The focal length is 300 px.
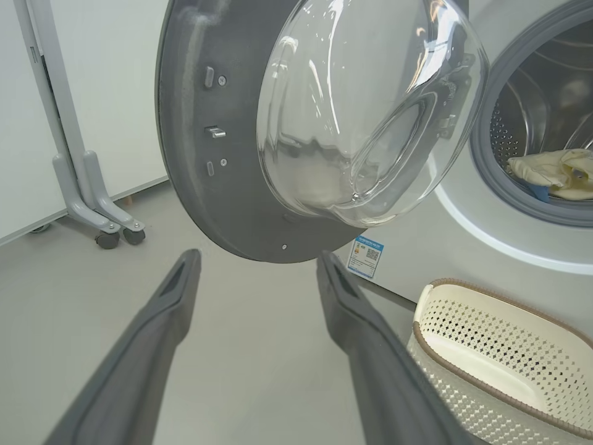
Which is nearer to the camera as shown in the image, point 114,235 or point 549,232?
point 549,232

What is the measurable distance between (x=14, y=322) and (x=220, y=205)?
63.8 centimetres

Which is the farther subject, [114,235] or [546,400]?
[114,235]

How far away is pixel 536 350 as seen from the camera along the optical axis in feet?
1.921

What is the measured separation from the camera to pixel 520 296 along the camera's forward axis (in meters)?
0.588

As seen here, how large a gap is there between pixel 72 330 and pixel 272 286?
0.449 metres

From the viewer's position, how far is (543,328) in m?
0.573

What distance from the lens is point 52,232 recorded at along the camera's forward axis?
84.4cm

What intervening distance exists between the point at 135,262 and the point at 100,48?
1.838 feet

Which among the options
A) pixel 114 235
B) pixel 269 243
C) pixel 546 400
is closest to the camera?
pixel 269 243

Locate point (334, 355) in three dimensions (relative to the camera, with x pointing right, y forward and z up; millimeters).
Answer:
(72, 607, -259)

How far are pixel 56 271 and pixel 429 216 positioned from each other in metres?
0.893

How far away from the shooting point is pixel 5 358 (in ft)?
1.679

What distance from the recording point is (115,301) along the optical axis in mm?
658

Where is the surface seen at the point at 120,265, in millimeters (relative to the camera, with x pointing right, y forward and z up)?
(-465, 755, -116)

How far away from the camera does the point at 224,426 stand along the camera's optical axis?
1.573 feet

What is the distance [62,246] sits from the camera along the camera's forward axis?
79.7cm

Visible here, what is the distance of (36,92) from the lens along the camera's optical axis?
2.036 feet

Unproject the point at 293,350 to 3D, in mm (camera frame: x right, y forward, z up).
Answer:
(-8, 608, -253)

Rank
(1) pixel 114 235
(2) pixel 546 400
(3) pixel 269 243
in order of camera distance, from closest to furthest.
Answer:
(3) pixel 269 243
(2) pixel 546 400
(1) pixel 114 235

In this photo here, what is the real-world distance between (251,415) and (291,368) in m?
0.110

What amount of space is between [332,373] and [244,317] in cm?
21.0

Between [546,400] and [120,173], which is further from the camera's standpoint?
[120,173]
